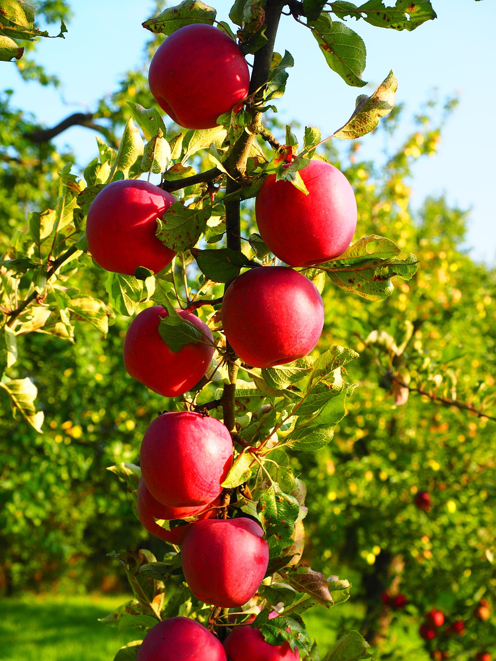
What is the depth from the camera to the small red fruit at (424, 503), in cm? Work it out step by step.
Edge pixels: (425, 491), (425, 512)
Real size across the view: about 12.9 cm
Size in pixels = 512 - 491 = 21 px
Focal length: about 550 px
Depth = focal length * real size / size in pixels = 550 * 12.9 / 21 = 337.9 cm
